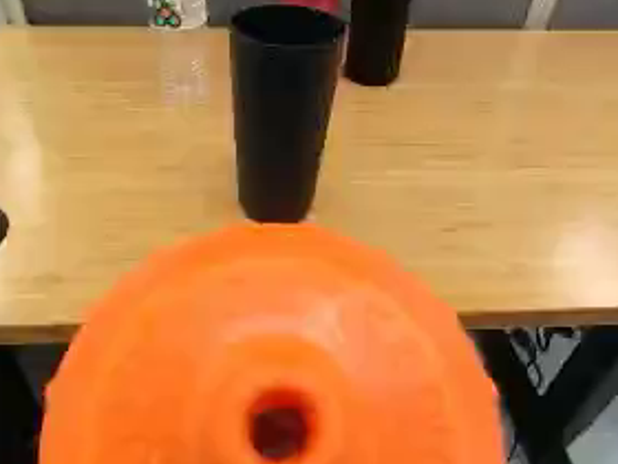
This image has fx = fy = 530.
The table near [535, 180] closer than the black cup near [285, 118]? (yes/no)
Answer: No.
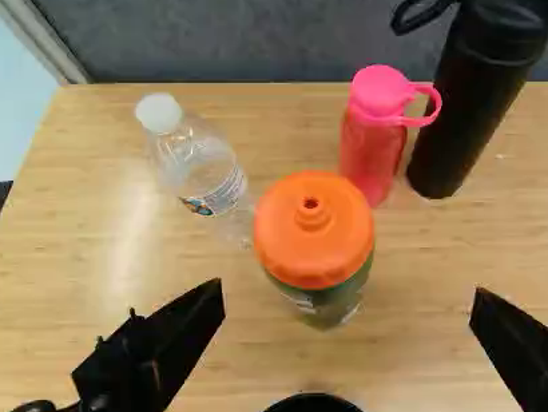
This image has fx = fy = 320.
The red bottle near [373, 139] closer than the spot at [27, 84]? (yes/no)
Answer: Yes.
